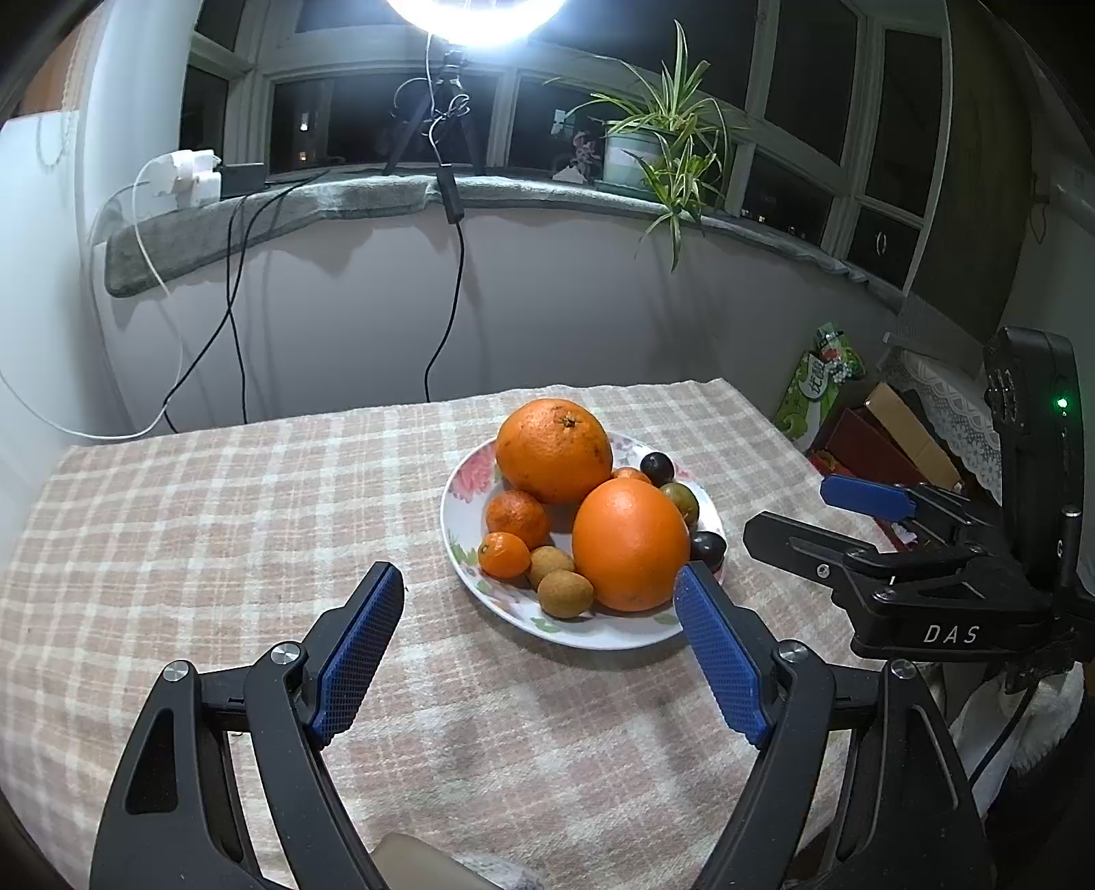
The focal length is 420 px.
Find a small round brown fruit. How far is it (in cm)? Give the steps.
Pixel: (564, 594)
Opposite edges: (538, 594), (593, 594)
Apparent size = 593 - 538 = 55 px
Actual size ~ 2.7 cm
Depth = focal length * actual size / apparent size = 420 * 2.7 / 55 = 20.6 cm
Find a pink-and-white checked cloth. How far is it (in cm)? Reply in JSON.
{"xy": [602, 771], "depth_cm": 15.7}
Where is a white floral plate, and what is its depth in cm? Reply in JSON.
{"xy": [473, 483], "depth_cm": 26.6}
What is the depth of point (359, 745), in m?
0.150
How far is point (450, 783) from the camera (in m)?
0.144
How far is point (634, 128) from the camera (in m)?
0.431
